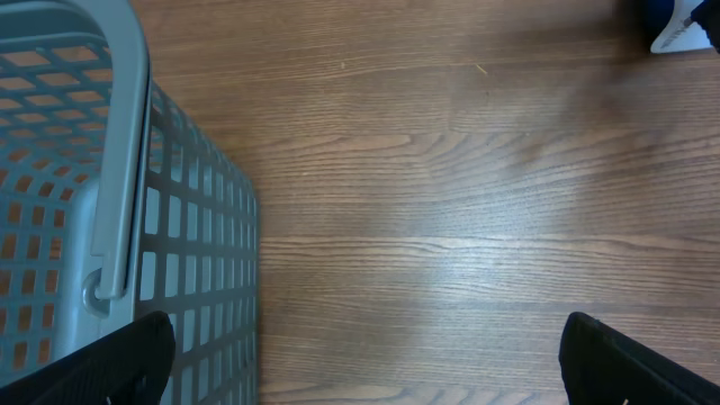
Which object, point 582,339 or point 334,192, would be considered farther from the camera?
point 334,192

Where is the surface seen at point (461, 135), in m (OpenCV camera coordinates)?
(0.119, -0.082, 0.436)

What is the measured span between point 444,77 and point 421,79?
1.14 inches

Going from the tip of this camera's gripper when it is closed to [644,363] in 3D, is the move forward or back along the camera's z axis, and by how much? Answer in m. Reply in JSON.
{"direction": "back", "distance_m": 0.029}

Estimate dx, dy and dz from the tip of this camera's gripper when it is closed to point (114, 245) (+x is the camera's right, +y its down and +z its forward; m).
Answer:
(-0.104, -0.016, 0.057)

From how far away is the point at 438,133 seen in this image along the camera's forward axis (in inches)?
17.32

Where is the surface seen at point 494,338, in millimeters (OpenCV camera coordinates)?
(142, 145, 393)

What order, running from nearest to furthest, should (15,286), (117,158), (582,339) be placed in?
(582,339) → (117,158) → (15,286)

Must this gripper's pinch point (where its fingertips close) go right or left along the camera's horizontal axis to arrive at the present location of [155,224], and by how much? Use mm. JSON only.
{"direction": "left", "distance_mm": 117}

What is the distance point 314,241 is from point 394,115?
18.2 cm

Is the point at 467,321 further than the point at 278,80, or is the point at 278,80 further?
the point at 278,80

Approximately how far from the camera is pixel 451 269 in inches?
16.16

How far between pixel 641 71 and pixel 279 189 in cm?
45.2

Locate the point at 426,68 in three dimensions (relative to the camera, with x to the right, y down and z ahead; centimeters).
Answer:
(8.1, -17.0, 45.7)

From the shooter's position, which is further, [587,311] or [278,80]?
[278,80]

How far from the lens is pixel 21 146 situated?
349 mm

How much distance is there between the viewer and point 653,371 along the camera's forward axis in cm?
6.4

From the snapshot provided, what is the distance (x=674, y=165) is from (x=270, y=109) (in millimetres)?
477

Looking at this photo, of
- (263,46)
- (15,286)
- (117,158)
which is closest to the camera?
(117,158)

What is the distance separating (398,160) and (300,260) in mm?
167

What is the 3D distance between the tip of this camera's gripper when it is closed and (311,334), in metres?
0.35

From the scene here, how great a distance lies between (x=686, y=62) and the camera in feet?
1.38

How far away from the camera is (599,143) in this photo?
0.41 m

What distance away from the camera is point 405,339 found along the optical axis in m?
0.40

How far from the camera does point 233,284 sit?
33.1cm

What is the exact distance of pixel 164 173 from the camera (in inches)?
8.59

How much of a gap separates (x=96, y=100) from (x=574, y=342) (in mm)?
361
